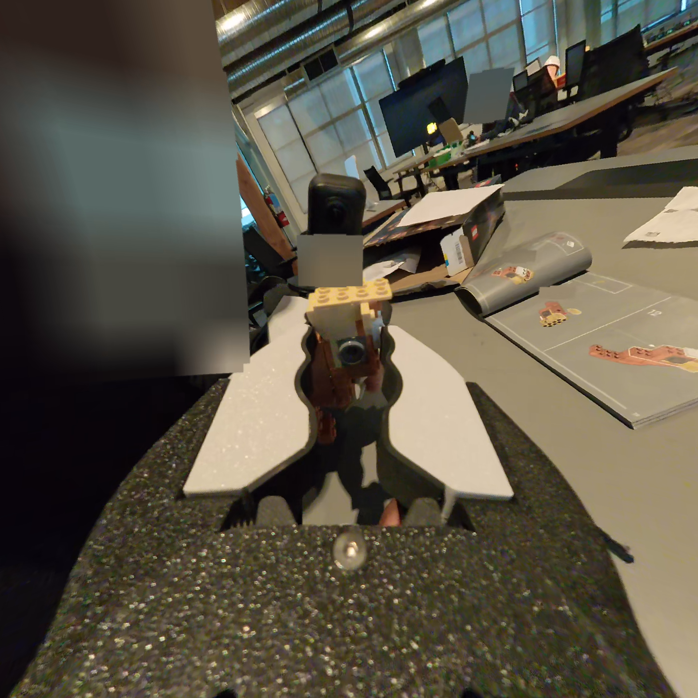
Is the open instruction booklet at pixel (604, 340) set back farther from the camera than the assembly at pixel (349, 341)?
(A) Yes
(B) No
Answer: A
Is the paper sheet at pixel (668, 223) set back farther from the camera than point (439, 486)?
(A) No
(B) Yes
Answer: B
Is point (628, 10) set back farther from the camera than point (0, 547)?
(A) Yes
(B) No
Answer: A
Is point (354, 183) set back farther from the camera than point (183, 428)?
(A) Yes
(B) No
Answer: A
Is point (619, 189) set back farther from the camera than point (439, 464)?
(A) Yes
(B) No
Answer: A
